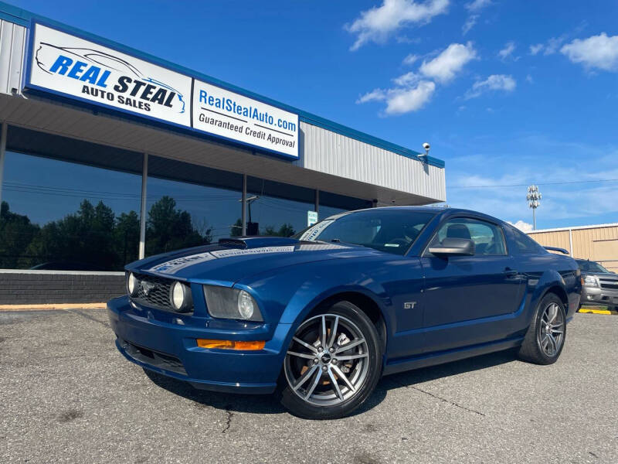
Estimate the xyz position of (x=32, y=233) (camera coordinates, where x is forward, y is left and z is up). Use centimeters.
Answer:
(794, 498, -2)

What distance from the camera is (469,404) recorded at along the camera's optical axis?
2.94 meters

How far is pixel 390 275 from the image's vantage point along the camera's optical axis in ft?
9.52

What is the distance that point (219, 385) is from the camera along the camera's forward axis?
91.7 inches

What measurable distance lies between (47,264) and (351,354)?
7.17 meters

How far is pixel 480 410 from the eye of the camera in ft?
9.29

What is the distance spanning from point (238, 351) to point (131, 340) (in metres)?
0.76

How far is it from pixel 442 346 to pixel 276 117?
23.3ft

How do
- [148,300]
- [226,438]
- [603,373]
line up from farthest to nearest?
1. [603,373]
2. [148,300]
3. [226,438]

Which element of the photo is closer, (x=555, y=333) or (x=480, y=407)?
(x=480, y=407)

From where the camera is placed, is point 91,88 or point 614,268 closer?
point 91,88

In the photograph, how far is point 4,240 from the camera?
7570mm

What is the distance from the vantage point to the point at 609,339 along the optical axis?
5.76m

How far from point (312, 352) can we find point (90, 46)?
6.43 meters

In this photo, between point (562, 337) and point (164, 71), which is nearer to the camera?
point (562, 337)

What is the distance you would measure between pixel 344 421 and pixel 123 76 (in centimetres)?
664

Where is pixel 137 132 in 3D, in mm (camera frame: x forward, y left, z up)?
(7945, 3086, 1790)

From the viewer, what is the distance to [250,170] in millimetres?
10719

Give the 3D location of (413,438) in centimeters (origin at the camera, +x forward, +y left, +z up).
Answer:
(237, -56, -111)

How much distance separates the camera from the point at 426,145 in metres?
13.5

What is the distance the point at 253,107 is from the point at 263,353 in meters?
7.32

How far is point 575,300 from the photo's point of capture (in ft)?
15.3

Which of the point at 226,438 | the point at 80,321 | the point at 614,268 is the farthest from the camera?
the point at 614,268
